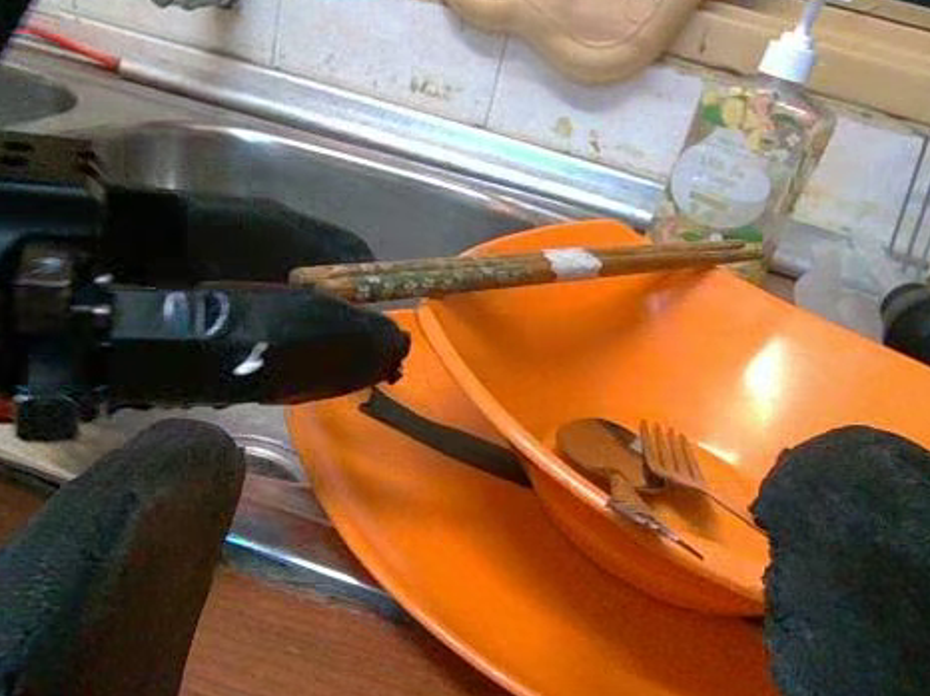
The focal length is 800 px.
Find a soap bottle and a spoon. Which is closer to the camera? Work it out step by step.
Soap bottle: pixel (759, 134), depth ≈ 46.4 cm
Spoon: pixel (595, 445), depth ≈ 27.9 cm
Comparison: 27.9 < 46.4
Closer to the camera: spoon
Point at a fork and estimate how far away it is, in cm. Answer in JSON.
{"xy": [667, 449], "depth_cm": 29.2}
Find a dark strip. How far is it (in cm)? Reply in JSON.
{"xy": [454, 443], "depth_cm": 27.1}
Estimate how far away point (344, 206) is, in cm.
58.2
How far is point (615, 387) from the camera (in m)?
0.31
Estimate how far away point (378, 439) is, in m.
0.26
